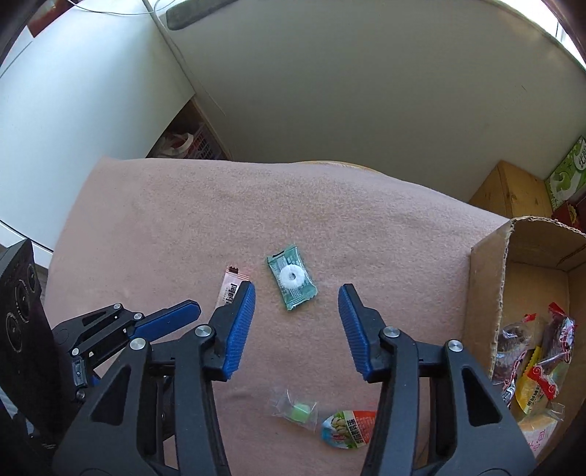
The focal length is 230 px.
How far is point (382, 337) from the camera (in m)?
0.075
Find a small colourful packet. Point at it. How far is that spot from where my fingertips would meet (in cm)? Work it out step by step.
Where the fingertips would meet: at (296, 293), depth ≈ 12.9 cm
Small colourful packet: at (288, 268), depth ≈ 16.5 cm
Forward = object depth − fingertip depth = 16.5 − 12.9 = 3.6 cm
Right of the fingertips ≈ -0.6 cm
Down from the fingertips ≈ -0.9 cm
Distance = √(forward² + right² + down²) = √(3.6² + (-0.6)² + (-0.9)²) = 3.8 cm
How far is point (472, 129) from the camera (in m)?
0.398
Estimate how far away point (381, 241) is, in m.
0.163
